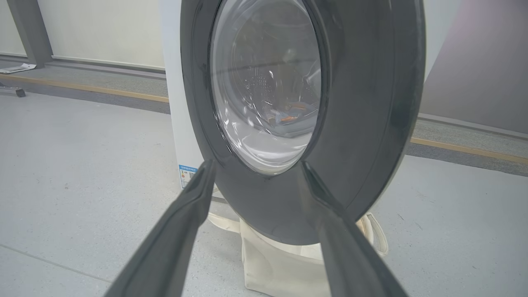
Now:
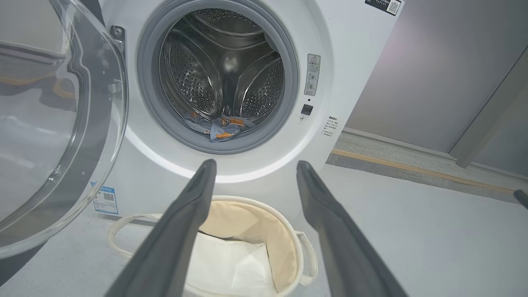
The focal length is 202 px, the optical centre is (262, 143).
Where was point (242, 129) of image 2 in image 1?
[304, 113]
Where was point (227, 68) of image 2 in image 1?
[285, 60]
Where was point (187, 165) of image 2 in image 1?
[257, 147]
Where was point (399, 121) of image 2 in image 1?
[485, 102]
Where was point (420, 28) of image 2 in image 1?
out of view
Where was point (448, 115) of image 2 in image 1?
out of view
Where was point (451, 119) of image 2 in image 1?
out of view
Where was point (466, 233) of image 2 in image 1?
out of view
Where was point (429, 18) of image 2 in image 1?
out of view
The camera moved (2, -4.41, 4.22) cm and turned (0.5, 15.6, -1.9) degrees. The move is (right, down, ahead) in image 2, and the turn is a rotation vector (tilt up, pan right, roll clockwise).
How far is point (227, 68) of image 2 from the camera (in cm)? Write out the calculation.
In image 1: (285, 60)
Lens distortion: small
Corrected for the turn = (285, 60) rotated by (-0.5, -15.6, 1.9) degrees = (232, 62)
Disparity in y = 62 - 68 = -6 px, too small to triangulate
Depth by eye ~ 72.8 cm
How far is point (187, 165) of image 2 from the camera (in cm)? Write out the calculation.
In image 1: (257, 147)
Lens distortion: small
Corrected for the turn = (257, 147) rotated by (-0.5, -15.6, 1.9) degrees = (200, 148)
Disparity in y = 148 - 165 = -17 px
Pixels from centre = 148 - 143 = 5 px
Depth = (focal length * move down - pixels from centre * move ahead) / disparity = (202 * (-4.41) - 5 * 4.22) / (-17) = (-890.82 - 21.1) / (-17) = -911.92 / (-17) = 53.6 cm
